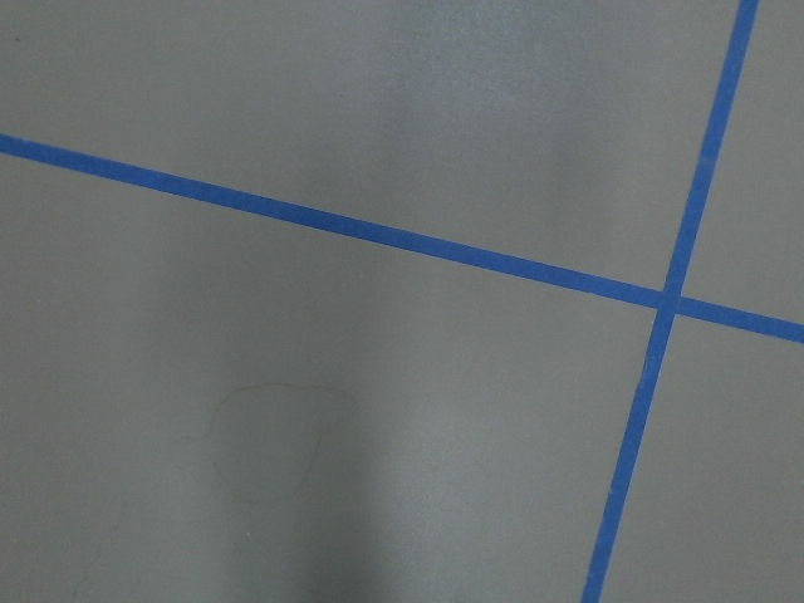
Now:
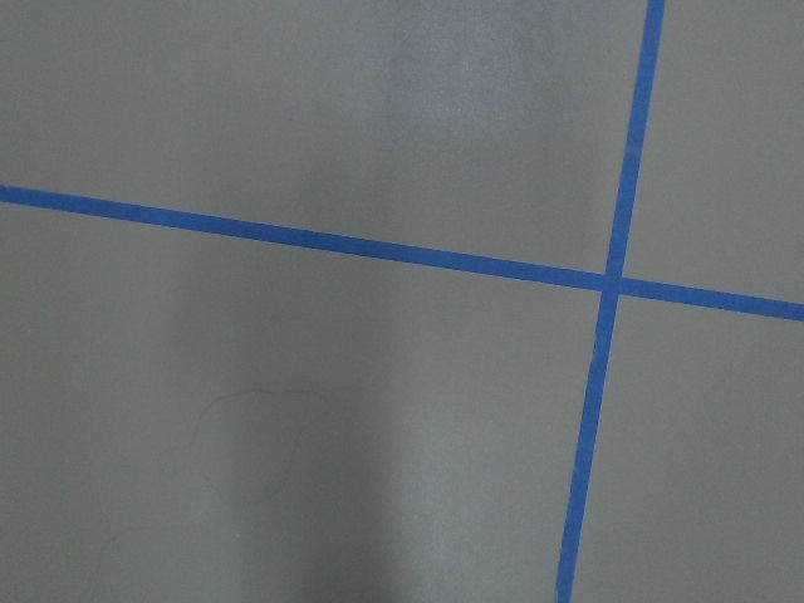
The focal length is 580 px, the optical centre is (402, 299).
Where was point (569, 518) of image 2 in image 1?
[600, 542]
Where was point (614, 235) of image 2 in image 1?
[677, 251]
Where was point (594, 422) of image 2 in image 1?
[636, 446]
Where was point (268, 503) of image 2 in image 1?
[284, 502]
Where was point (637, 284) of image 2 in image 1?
[697, 305]
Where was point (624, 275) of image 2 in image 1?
[684, 294]
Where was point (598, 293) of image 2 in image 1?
[653, 310]
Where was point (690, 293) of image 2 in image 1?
[750, 319]
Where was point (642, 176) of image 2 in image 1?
[713, 190]
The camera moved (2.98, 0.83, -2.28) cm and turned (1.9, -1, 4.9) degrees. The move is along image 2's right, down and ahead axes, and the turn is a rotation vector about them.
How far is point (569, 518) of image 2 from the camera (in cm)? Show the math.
Match in image 1: (600, 542)
Lens distortion: small
Corrected for the turn = (600, 542) rotated by (-1.9, 1, -4.9) degrees = (636, 548)
Parallax in x = 636 − 569 = 67 px
Pixels from centre = 636 − 402 = 234 px
Depth = (focal length × move right − pixels from centre × move ahead) / parallax = (580 × 2.98 − 234 × (-2.28)) / 67 = (1728.4 − (-533.52)) / 67 = 2261.92 / 67 = 33.8 cm
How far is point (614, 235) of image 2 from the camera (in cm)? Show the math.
Match in image 1: (677, 251)
Lens distortion: small
Corrected for the turn = (677, 251) rotated by (-1.9, 1, -4.9) degrees = (684, 246)
Parallax in x = 684 − 614 = 70 px
Pixels from centre = 684 − 402 = 282 px
Depth = (focal length × move right − pixels from centre × move ahead) / parallax = (580 × 2.98 − 282 × (-2.28)) / 70 = (1728.4 − (-642.96)) / 70 = 2371.36 / 70 = 33.9 cm
